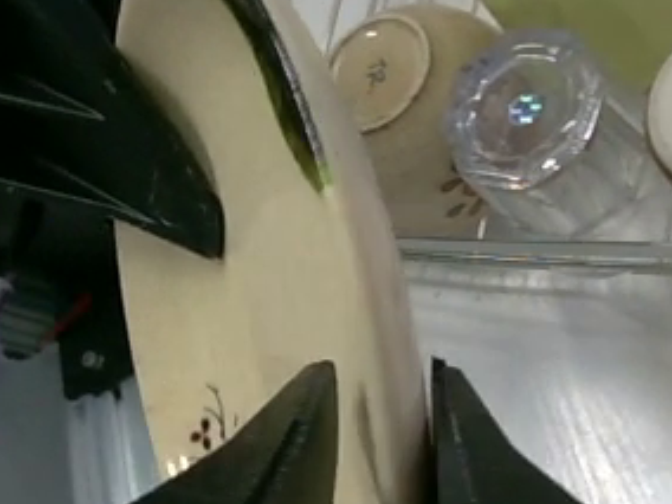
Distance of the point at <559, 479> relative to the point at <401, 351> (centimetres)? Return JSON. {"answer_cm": 30.6}
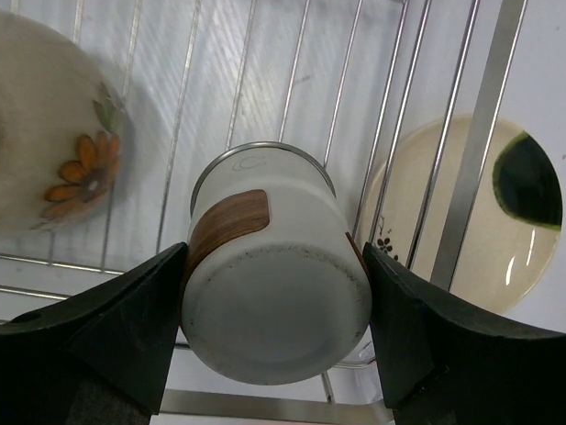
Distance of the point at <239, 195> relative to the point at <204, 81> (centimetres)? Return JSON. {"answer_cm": 12.9}
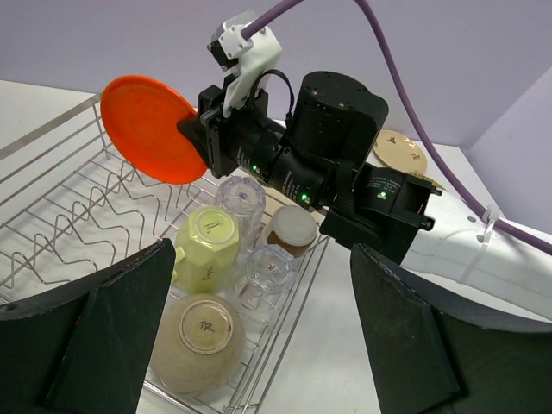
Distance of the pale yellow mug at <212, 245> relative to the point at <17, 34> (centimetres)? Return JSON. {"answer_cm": 51.4}
